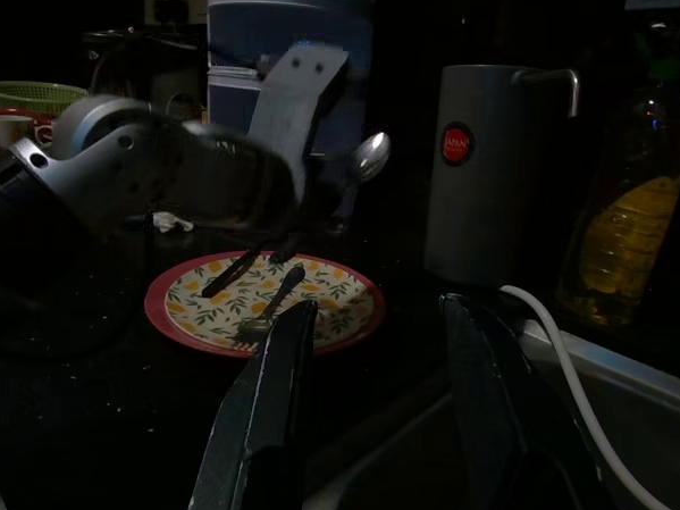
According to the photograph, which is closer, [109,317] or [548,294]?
[109,317]

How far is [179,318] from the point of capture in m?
0.400

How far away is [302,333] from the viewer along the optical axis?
3.61 inches

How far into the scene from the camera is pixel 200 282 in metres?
0.471

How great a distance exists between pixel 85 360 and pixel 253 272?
0.659 feet

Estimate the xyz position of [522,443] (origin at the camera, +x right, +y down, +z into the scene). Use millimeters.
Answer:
(27, 28, 68)

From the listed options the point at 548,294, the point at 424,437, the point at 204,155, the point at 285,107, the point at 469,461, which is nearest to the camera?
the point at 469,461

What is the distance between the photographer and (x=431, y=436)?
0.363 metres

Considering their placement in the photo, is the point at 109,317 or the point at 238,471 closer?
the point at 238,471

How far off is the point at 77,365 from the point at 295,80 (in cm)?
25.5

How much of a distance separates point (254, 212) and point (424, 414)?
0.216 m

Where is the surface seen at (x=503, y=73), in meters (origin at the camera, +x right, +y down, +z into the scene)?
(0.163, -0.182, 0.450)

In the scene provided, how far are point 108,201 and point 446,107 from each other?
0.389m

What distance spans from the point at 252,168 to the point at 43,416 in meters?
0.198

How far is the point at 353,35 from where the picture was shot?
2.001 ft

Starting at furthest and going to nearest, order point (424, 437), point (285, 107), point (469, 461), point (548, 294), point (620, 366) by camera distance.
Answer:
point (548, 294), point (620, 366), point (424, 437), point (285, 107), point (469, 461)

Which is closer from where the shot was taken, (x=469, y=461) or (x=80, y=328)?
(x=469, y=461)

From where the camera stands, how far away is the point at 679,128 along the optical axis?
0.409 metres

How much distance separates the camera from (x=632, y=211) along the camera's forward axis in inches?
17.82

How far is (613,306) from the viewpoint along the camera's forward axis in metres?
0.472

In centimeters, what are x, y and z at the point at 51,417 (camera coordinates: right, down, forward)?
(-17.6, 9.9, 28.1)

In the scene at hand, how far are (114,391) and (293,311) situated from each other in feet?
0.863

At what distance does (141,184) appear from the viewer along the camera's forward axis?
22.3cm
